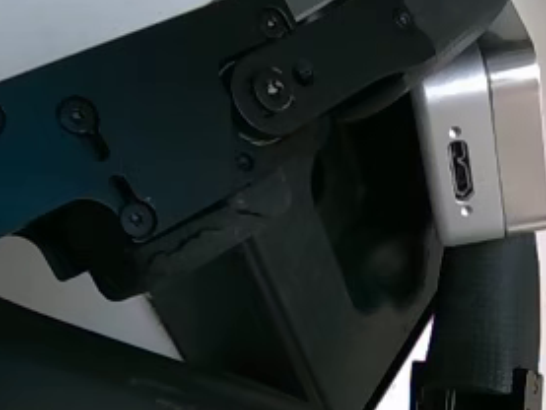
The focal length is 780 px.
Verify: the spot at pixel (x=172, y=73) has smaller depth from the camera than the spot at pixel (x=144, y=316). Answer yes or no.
yes
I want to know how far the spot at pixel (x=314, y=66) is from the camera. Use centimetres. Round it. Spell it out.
nine centimetres
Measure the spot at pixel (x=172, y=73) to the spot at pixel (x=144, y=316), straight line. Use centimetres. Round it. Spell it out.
nine centimetres
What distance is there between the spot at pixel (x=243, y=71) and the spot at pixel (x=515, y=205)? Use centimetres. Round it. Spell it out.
seven centimetres
